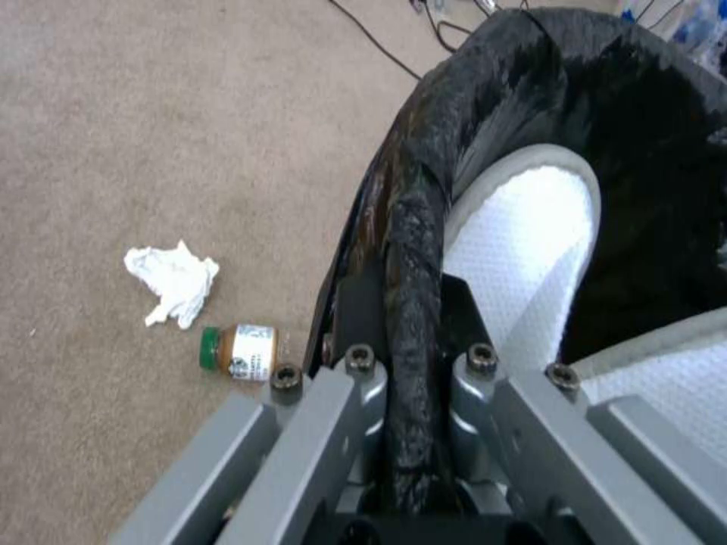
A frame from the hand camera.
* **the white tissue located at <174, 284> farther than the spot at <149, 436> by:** 3.1 in
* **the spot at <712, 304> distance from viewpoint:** 7.3 in
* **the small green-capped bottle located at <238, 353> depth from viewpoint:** 17.7 in
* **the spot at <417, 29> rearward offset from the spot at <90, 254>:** 27.2 in
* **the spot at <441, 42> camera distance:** 47.2 in
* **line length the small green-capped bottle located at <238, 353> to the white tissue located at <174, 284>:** 5.0 in
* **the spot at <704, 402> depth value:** 6.2 in
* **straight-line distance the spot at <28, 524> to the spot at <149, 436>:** 4.3 in
